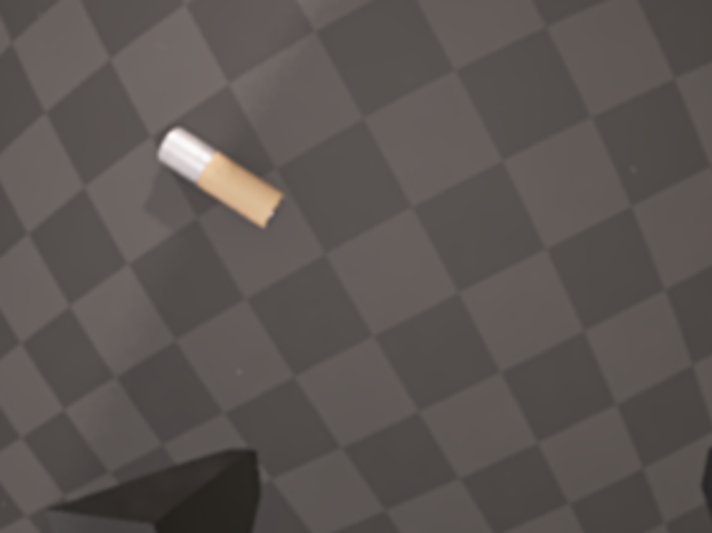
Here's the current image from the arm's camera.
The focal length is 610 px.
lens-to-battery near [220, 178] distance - 0.222m
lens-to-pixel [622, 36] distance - 0.206m
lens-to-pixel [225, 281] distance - 0.246m
